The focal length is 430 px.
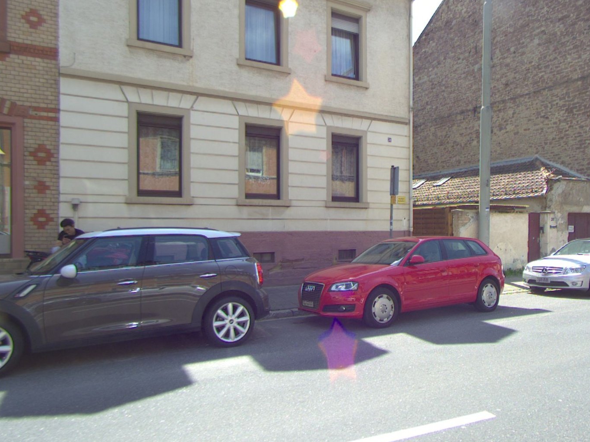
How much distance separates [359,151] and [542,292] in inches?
237

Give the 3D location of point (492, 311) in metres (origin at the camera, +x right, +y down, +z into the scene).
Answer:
(3.78, 1.67, 7.88)

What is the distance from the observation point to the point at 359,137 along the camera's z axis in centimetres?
1175

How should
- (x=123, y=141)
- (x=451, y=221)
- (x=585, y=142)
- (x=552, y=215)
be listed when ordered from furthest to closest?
(x=585, y=142)
(x=552, y=215)
(x=451, y=221)
(x=123, y=141)

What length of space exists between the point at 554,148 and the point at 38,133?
19273 millimetres

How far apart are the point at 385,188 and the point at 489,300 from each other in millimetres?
5028

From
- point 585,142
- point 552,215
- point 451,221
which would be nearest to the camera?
point 451,221

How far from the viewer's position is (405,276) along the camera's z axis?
6.89 metres

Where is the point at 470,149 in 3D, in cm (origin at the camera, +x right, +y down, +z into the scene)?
(973, -381, 2287)

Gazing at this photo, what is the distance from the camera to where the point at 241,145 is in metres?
10.5

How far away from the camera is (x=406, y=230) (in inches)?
486

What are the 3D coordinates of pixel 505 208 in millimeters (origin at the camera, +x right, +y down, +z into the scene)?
(7485, -440, 14596)

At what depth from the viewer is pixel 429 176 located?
25287 mm

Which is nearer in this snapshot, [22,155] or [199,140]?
[22,155]

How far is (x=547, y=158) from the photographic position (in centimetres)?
1867

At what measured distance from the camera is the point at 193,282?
5.60 m

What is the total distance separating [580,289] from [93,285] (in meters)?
10.1

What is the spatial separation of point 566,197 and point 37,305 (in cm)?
1674

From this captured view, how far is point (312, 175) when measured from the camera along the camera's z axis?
11.2 m

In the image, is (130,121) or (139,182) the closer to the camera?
(130,121)

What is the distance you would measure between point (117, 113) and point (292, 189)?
4221mm

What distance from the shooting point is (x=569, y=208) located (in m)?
15.4

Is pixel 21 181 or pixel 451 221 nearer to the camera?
pixel 21 181
